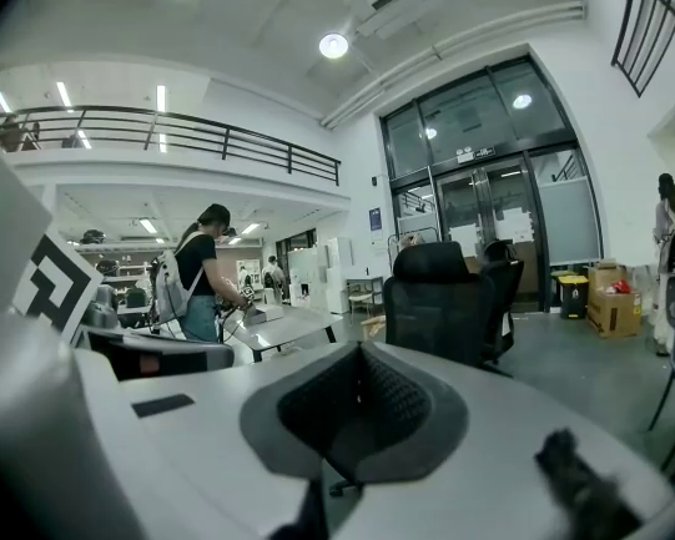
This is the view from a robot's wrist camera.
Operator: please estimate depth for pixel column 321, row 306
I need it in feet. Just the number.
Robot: 15.3
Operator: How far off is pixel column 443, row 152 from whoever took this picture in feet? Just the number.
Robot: 9.1
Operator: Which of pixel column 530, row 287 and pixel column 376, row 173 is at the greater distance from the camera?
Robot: pixel column 376, row 173
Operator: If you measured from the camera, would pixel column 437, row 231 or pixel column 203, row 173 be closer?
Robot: pixel column 203, row 173
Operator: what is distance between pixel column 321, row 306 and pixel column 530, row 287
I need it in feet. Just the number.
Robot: 14.1
